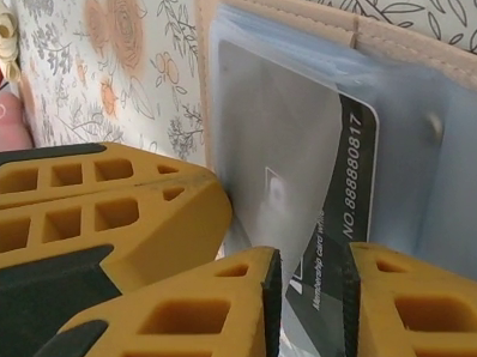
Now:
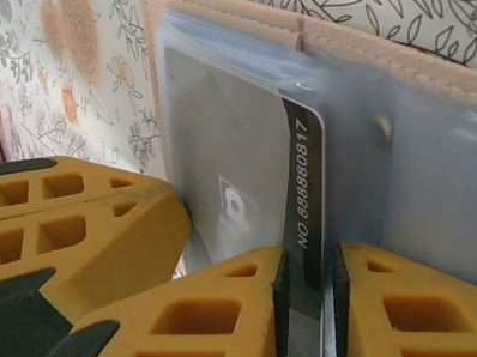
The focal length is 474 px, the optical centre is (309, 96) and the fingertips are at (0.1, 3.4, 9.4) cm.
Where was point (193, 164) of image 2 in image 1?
[240, 153]
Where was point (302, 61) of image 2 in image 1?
[358, 59]
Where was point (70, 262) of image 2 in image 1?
[125, 241]
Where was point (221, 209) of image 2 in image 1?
[263, 197]
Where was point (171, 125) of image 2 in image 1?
[220, 115]
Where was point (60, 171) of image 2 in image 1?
[110, 156]
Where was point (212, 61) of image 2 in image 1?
[268, 55]
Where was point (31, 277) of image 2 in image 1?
[92, 252]
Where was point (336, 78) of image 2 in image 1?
[391, 76]
